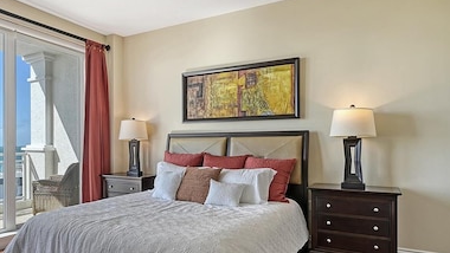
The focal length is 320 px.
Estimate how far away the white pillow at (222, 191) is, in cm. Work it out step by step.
Edges: (208, 192), (242, 196)
Real span: about 30.8 cm
Apparent span = sqrt((242 - 208)^2 + (196 - 192)^2) = 34 px
Depth = focal length * real span / apparent span = 320 * 30.8 / 34 = 289.9 cm
